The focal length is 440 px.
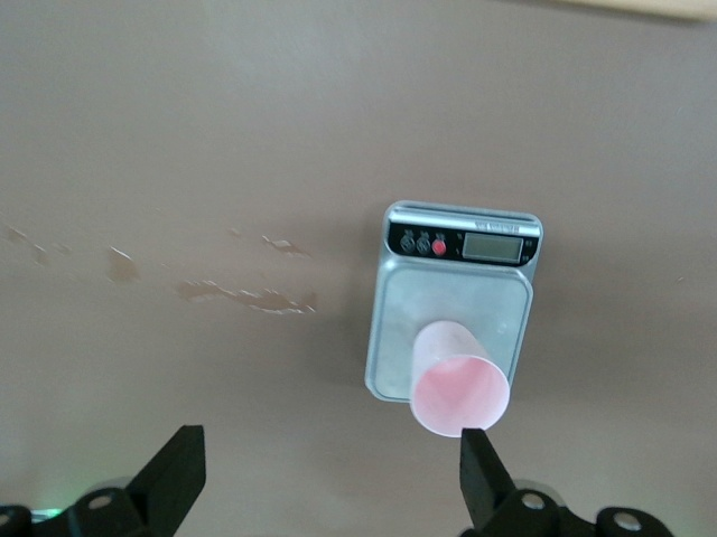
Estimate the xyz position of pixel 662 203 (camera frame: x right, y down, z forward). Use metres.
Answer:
(0.284, -0.067, 0.407)

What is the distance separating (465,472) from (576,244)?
342 mm

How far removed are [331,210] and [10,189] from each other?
0.30m

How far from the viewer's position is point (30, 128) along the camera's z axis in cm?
38.3

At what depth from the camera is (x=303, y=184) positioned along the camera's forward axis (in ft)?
1.31

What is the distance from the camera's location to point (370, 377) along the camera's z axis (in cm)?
43.1

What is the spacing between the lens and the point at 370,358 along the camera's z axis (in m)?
0.42

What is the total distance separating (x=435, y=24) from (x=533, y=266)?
22.9cm

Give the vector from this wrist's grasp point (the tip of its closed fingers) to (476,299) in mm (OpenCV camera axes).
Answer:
(116, -38, 236)

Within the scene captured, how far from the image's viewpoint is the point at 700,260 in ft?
1.39

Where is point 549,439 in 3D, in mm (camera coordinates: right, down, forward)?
(214, 190, 493)

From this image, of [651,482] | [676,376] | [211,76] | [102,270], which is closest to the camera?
[211,76]

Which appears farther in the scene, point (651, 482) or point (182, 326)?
point (651, 482)

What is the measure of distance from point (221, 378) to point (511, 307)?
1.009ft

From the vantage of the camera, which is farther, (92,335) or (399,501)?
(399,501)

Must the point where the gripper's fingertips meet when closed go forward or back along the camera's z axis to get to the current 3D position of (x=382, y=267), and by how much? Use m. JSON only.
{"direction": "forward", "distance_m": 0.243}

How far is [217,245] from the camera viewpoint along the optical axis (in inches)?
16.47

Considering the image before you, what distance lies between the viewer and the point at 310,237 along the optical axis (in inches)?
16.40

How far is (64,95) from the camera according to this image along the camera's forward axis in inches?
14.72

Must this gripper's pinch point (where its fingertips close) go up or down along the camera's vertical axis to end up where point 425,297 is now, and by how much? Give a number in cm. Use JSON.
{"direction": "up", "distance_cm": 4.0}

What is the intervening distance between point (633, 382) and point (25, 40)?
2.182 ft

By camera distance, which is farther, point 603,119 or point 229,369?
point 229,369

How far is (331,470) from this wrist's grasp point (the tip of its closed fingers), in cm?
38.1

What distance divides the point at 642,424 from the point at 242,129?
529 millimetres

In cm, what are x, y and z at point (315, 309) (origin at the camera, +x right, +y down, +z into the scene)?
(-4.7, 3.6, 44.0)

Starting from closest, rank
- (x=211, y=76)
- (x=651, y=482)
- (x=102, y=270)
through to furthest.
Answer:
1. (x=211, y=76)
2. (x=102, y=270)
3. (x=651, y=482)

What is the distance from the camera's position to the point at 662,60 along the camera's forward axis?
0.37 m
